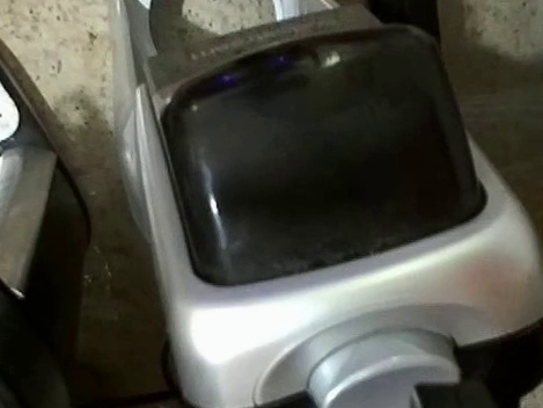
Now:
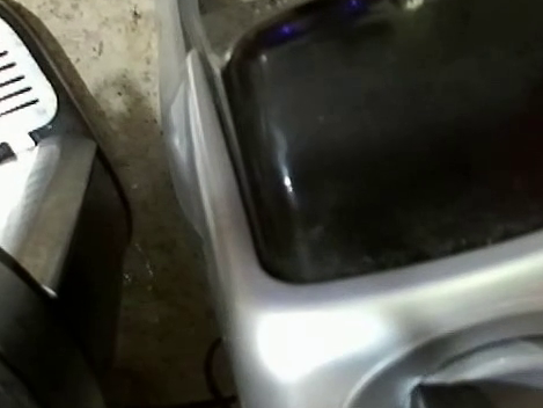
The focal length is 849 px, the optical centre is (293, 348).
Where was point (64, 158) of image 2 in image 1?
[26, 168]
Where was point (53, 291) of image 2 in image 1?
[21, 293]
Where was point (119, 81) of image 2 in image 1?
[77, 97]
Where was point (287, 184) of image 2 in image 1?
[213, 208]
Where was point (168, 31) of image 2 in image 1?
[121, 54]
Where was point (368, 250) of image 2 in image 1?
[278, 260]
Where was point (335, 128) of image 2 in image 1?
[249, 164]
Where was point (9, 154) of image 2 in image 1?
out of view
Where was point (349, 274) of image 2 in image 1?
[263, 278]
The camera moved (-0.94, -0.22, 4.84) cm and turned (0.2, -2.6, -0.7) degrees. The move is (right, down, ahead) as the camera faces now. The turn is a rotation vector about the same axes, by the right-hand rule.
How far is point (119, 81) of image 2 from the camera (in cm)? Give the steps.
Same point in image 1: (77, 97)
Lens distortion: small
Without the rotation = (77, 97) rotated by (-0.2, 2.6, 0.7) degrees = (121, 100)
Shift in y = 100 − 81 = 19 px
Pixels from centre = 100 − 348 = -248 px
Depth = (focal length × move down − pixels from centre × move ahead) / shift = (849 × (-0.22) − (-248) × 4.84) / 19 = (-186.78 − (-1200.32)) / 19 = 1013.54 / 19 = 53.3 cm
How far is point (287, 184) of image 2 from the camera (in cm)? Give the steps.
Same point in image 1: (213, 208)
Lens distortion: small
Without the rotation = (213, 208) rotated by (-0.2, 2.6, 0.7) degrees = (253, 211)
Shift in x = 253 − 287 = -34 px
Pixels from centre = 253 − 293 = -40 px
Depth = (focal length × move right − pixels from centre × move ahead) / shift = (849 × (-0.94) − (-40) × 4.84) / (-34) = (-798.06 − (-193.6)) / (-34) = -604.46 / (-34) = 17.8 cm
